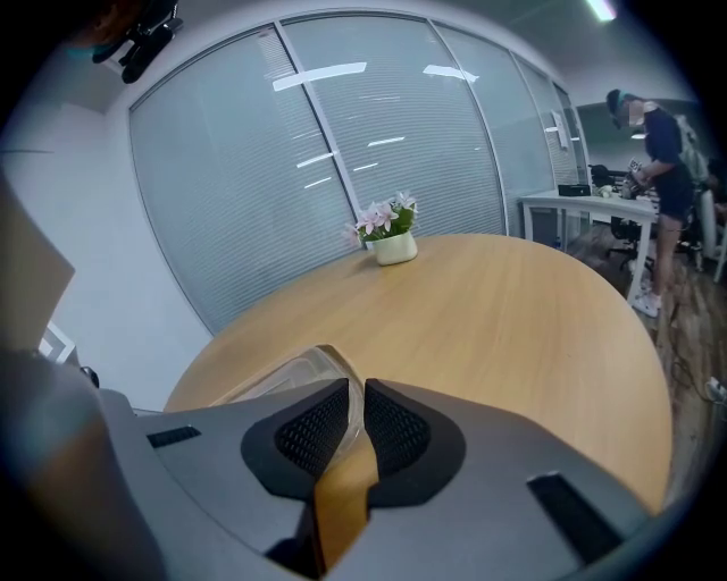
From the viewpoint of this photo, the spot at pixel (278, 236) is 76.6 cm away.
By my estimate, the spot at pixel (223, 388) is 22.9 cm from the camera.
In this image, the depth of the spot at pixel (300, 235) is roughly 78.8 cm.
The distance between the lens and the spot at pixel (343, 326) is 29.0 cm.
In camera coordinates, the spot at pixel (281, 270) has a depth of 82.4 cm.
Measured point to point, the spot at pixel (223, 388) and the spot at pixel (343, 326) are 24.5 cm apart.
The distance separating the spot at pixel (492, 386) and the spot at pixel (308, 220) is roughly 86.8 cm.
In this image, the depth of the spot at pixel (492, 386) is roughly 12.0 cm.
